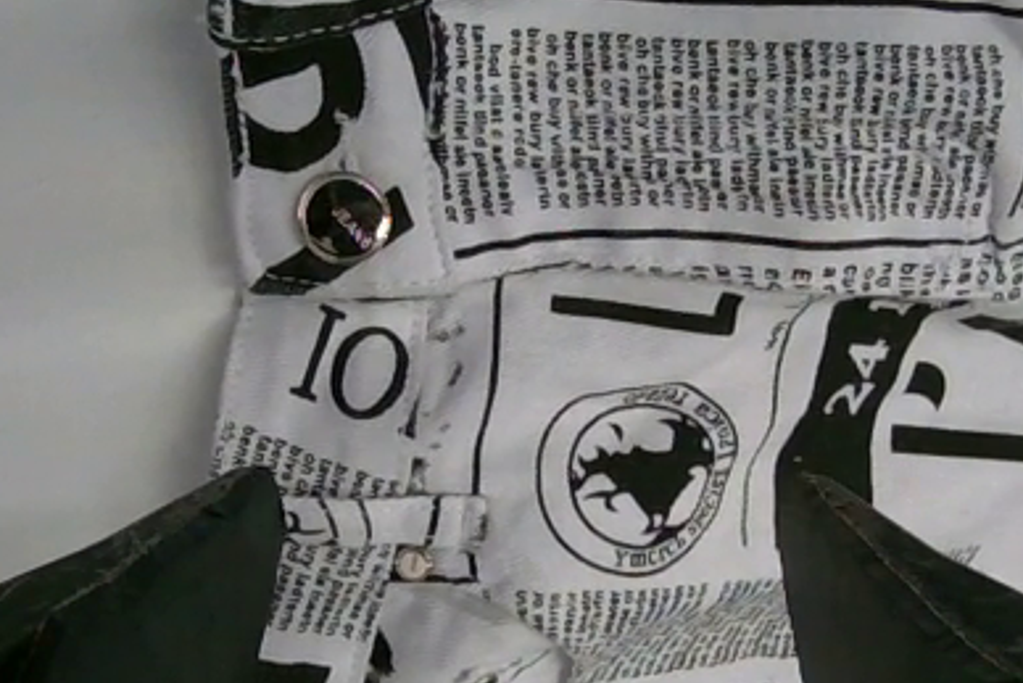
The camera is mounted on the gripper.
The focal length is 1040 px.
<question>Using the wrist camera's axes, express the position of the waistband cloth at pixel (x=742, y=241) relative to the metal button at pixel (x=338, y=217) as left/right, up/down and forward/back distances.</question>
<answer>8.0 centimeters to the right, 0.2 centimeters down and 1.8 centimeters forward</answer>
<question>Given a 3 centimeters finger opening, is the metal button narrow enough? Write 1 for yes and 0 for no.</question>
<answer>1</answer>
